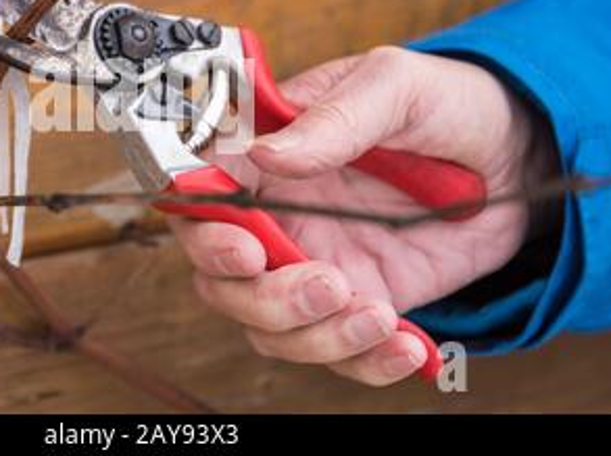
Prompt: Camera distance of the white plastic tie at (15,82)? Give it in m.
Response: 0.770 m

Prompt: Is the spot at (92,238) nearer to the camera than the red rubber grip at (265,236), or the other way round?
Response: the red rubber grip at (265,236)

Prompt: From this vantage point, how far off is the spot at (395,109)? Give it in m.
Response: 0.817 m

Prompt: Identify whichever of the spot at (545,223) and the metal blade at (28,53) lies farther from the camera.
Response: the spot at (545,223)

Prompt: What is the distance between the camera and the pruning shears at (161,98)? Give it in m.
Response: 0.776 m

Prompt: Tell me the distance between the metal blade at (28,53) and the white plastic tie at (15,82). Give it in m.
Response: 0.035 m

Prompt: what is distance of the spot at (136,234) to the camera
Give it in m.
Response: 0.923 m

